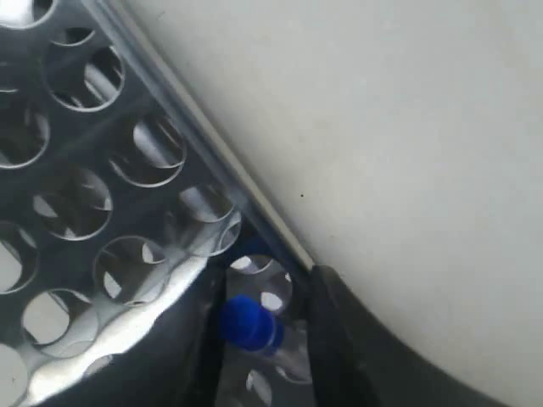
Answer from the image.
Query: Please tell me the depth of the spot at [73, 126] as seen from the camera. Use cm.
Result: approximately 11.3 cm
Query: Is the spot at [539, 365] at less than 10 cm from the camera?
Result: no
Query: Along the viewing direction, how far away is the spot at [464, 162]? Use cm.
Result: approximately 21.5 cm
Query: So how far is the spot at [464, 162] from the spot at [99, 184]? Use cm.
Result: approximately 17.7 cm
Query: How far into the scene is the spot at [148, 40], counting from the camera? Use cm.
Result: approximately 19.2 cm
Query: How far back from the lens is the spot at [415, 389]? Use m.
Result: approximately 0.064 m
